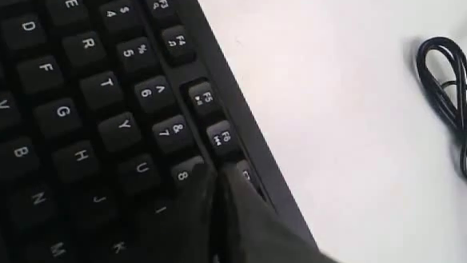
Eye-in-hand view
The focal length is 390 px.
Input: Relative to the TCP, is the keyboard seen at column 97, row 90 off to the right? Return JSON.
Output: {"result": false}
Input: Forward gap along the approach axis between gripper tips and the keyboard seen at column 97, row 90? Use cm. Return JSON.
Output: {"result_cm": 5.1}
